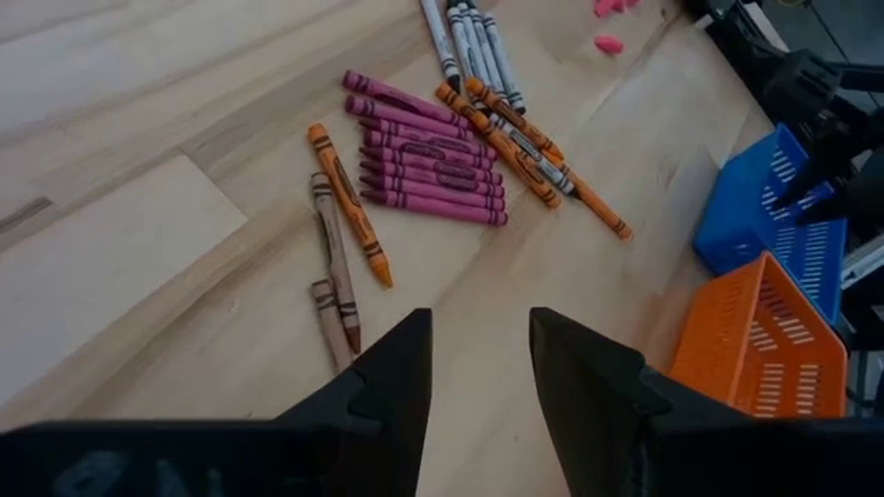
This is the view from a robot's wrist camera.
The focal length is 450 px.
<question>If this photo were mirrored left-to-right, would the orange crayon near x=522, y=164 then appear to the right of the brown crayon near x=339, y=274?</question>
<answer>No</answer>
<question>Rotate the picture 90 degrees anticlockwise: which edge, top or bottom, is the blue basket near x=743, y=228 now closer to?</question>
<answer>Top</answer>
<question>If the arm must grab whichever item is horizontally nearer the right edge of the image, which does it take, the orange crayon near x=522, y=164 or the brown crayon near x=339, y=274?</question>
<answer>The orange crayon</answer>
